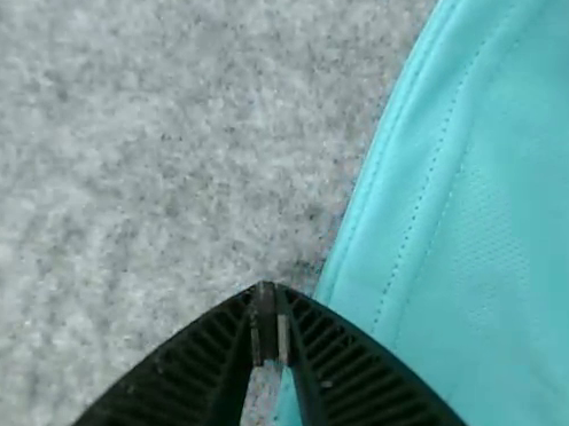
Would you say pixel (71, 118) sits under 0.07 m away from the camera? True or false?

False

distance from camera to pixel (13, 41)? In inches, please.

It's 4.7 in away.

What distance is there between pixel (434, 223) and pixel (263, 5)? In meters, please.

About 0.065 m apart.

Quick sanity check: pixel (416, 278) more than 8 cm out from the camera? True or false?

True

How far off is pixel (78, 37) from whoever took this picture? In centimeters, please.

Somewhere near 12.0 cm.

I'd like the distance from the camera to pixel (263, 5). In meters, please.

Its depth is about 0.121 m.

